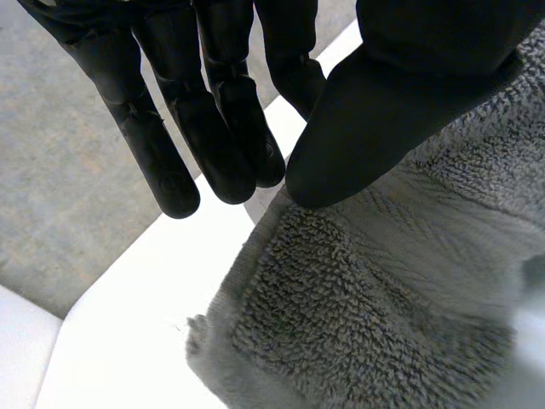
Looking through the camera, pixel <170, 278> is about 39.3 centimeters away.
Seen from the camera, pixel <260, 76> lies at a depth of 67.8 centimeters.
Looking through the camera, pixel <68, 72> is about 54.9 centimeters away.
